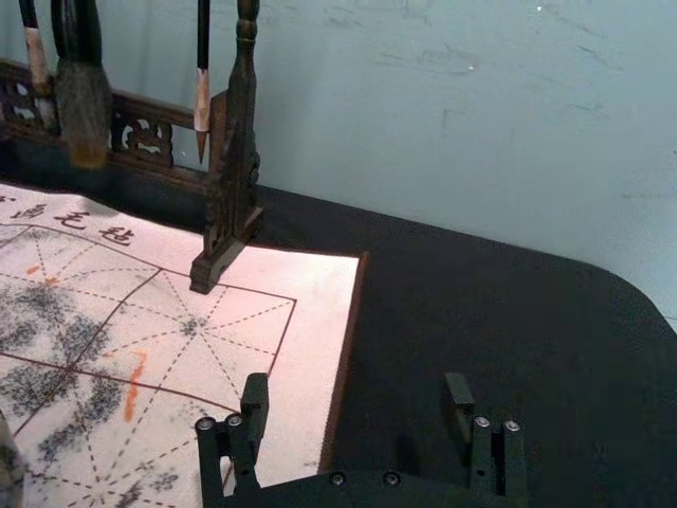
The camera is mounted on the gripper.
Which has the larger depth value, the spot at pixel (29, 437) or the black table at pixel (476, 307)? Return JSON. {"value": "black table at pixel (476, 307)"}
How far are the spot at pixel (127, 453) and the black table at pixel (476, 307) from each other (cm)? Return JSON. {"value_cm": 25.1}
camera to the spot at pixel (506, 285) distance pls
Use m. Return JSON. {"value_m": 0.354}
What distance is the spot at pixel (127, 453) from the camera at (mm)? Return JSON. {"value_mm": 189}
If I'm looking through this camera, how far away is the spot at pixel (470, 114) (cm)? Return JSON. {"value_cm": 36.6}
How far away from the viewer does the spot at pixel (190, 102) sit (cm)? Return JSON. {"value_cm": 40.8}
